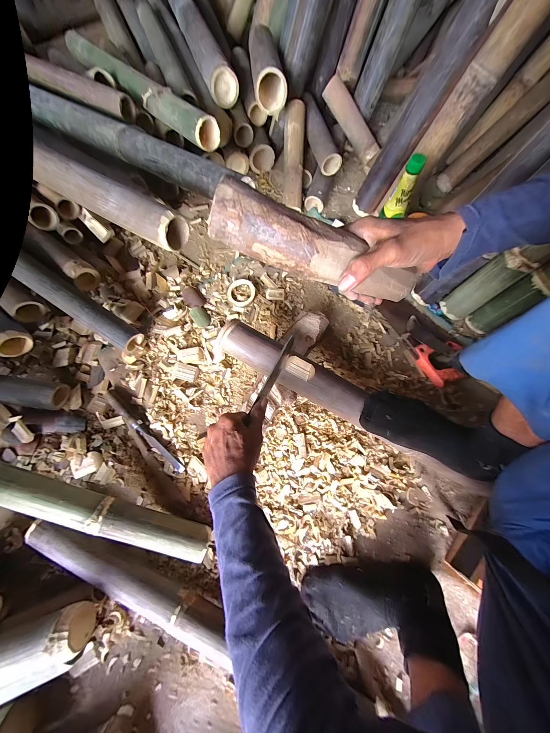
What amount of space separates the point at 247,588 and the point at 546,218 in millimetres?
483

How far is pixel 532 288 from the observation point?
474 mm

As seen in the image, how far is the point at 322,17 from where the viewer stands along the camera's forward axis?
55.5 cm

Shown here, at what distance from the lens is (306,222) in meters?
0.27

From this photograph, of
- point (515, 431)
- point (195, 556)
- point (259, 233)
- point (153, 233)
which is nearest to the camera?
point (259, 233)

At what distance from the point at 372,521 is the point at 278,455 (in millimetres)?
230

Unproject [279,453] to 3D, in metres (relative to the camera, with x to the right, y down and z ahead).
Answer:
(0.010, 0.192, 0.523)

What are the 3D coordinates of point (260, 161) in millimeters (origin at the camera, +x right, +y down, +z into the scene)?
(-43, -623, 724)

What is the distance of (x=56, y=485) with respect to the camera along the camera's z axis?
42.9 cm

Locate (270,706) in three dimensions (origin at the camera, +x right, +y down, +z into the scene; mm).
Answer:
(-3, 257, 180)

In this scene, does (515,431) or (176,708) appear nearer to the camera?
(515,431)

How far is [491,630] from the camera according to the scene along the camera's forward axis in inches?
10.32

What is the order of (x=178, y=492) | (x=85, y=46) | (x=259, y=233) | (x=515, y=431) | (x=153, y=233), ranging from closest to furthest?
(x=259, y=233)
(x=515, y=431)
(x=153, y=233)
(x=178, y=492)
(x=85, y=46)

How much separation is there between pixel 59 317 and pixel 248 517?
0.67m

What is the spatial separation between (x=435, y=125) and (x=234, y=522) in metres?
0.81

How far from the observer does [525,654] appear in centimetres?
23.7

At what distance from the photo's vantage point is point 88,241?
63.3 cm

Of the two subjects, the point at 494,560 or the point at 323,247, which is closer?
the point at 323,247

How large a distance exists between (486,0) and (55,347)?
3.471ft

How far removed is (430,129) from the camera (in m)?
0.50

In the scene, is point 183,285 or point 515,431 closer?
point 515,431

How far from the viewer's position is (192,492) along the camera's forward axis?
49.3 cm

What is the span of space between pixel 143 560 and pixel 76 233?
76.0cm
